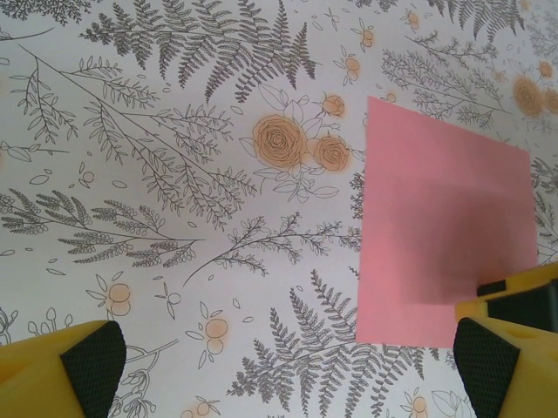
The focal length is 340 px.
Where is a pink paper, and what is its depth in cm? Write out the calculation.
Location: (448, 224)
Endpoints: (443, 346), (455, 127)
Size in pixels = √((455 − 443)² + (346 − 127)²) = 219 px
Physical size ≈ 18.8 cm
Distance from the camera = focal length × physical size ÷ size in pixels = 340 × 18.8 ÷ 219 = 29.2 cm
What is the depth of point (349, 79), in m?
0.272
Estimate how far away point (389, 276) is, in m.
0.249
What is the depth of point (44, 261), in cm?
17.6
